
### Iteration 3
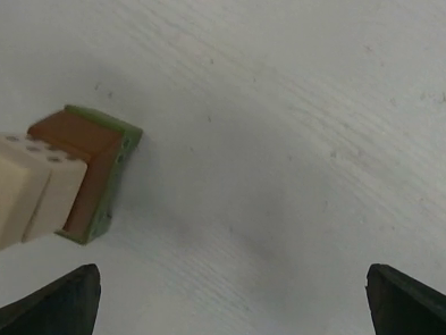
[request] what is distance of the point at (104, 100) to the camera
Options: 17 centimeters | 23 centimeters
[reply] 23 centimeters

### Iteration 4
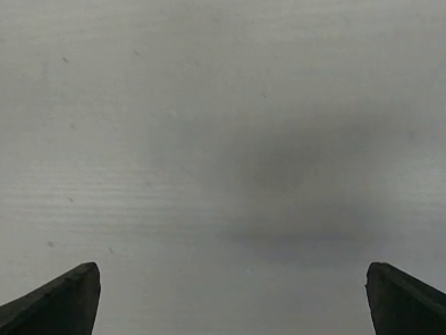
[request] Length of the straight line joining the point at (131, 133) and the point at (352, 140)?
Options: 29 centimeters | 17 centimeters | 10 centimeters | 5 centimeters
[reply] 10 centimeters
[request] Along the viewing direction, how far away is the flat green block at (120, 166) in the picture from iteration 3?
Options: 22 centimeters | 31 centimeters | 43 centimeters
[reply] 22 centimeters
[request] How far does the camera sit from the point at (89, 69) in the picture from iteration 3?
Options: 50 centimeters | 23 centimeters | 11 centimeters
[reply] 23 centimeters

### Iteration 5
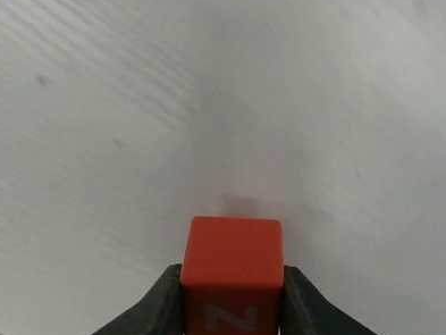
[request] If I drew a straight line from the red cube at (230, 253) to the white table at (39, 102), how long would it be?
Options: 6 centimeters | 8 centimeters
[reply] 8 centimeters

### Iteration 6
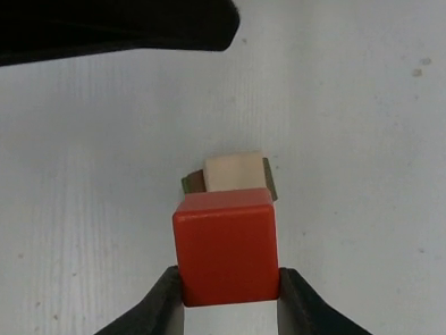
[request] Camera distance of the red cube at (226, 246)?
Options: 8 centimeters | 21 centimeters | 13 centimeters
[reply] 13 centimeters
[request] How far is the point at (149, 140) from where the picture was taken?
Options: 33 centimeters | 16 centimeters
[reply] 33 centimeters
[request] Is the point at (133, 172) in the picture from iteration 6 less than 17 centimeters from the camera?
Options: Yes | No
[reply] No
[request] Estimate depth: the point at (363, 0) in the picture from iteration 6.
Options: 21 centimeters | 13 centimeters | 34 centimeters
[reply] 34 centimeters
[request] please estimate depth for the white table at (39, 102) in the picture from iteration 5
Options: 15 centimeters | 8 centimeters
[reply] 15 centimeters
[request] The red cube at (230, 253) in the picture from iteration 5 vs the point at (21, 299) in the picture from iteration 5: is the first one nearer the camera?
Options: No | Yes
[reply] Yes
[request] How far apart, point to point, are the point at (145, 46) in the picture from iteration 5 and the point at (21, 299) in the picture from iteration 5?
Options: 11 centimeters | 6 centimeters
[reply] 11 centimeters
